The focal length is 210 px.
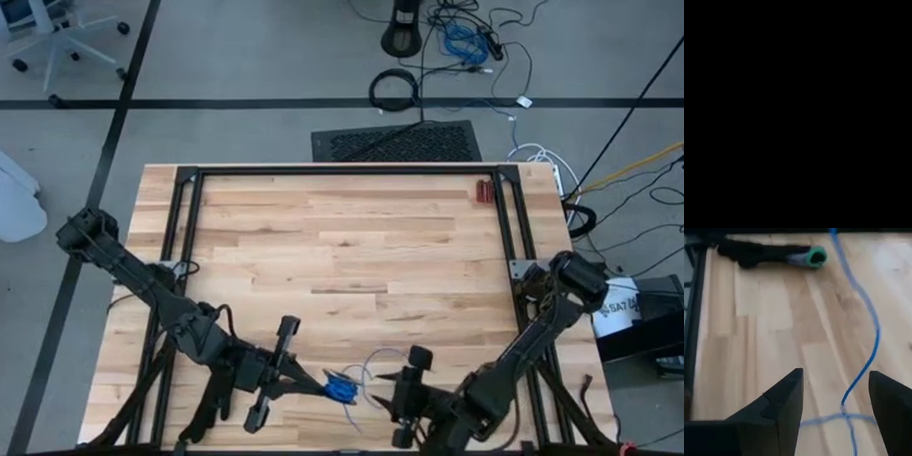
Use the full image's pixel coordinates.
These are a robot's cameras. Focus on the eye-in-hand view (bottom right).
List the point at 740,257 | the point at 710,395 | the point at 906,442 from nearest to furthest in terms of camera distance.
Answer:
the point at 906,442
the point at 710,395
the point at 740,257

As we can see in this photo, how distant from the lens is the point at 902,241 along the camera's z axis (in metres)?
0.53

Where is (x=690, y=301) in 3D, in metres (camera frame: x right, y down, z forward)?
(-0.174, -0.067, 0.351)

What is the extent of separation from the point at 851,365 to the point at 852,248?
334 millimetres

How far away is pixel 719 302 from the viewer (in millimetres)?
351

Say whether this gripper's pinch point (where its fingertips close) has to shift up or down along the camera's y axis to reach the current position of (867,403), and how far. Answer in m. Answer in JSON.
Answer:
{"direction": "down", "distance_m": 0.058}

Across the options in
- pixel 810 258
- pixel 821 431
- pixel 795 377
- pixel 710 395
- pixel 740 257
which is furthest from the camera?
pixel 740 257

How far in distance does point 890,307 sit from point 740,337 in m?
0.27

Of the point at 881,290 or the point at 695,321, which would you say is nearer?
the point at 695,321

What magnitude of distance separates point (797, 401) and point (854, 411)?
18.3 cm

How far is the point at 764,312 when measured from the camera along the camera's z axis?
34.1cm

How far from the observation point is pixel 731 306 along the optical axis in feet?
1.14

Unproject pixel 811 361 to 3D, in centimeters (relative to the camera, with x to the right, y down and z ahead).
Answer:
(1.9, 2.8, 28.6)

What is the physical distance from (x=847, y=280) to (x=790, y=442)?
0.38 meters

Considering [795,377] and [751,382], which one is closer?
[795,377]

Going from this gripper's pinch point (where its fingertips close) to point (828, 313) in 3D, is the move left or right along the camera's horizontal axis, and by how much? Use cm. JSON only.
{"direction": "right", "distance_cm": 3.1}

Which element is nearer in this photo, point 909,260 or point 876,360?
point 876,360

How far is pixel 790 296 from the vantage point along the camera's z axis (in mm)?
367

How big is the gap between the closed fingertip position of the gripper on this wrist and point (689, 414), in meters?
0.19

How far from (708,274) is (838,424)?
0.35 metres

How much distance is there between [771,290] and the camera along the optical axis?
37.5cm

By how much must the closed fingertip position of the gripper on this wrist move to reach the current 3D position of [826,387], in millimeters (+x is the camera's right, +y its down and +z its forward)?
(16, 40, 155)

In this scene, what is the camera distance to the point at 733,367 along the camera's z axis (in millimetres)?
277

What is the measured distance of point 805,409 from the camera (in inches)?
9.60

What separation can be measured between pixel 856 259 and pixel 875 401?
432 millimetres

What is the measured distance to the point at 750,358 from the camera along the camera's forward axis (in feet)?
0.94

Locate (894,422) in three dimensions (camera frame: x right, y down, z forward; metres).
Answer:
(0.037, 0.031, 0.075)
